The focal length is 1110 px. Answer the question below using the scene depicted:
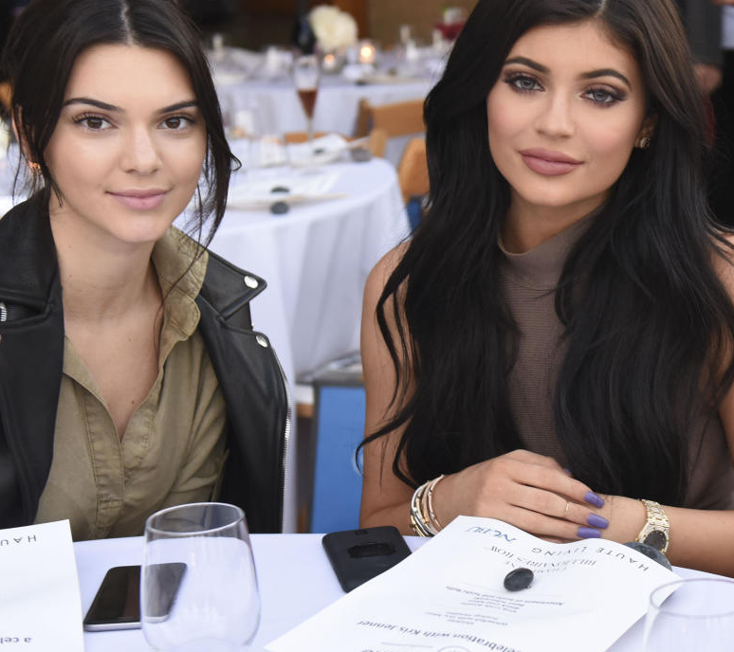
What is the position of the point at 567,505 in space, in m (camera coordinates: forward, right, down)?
(1.37, 0.24, 0.22)

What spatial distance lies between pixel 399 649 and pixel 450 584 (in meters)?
0.14

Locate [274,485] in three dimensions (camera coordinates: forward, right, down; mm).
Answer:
(1840, -152, 263)

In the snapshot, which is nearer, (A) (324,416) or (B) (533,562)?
(B) (533,562)

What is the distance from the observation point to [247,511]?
184 centimetres

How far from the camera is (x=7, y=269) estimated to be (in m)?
1.60

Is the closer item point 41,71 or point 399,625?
point 399,625

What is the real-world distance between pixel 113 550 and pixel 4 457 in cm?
38

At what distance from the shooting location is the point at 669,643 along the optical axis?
0.74 m

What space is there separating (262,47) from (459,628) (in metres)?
8.79

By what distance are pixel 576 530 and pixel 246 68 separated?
4.73m

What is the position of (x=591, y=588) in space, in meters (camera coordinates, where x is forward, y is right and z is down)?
(1.09, 0.22, 0.25)

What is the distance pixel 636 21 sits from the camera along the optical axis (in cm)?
160

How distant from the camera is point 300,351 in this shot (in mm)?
2956

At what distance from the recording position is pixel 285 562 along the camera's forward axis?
4.11 ft

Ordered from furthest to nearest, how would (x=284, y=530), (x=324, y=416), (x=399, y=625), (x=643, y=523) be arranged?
1. (x=284, y=530)
2. (x=324, y=416)
3. (x=643, y=523)
4. (x=399, y=625)

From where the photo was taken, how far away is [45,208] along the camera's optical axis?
1.73m

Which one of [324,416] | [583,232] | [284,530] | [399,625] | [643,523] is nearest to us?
[399,625]

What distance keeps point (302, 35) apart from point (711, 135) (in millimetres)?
4537

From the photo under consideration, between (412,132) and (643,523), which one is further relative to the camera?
(412,132)

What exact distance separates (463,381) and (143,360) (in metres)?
0.52

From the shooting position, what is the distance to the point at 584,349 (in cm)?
165

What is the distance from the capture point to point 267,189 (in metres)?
3.00
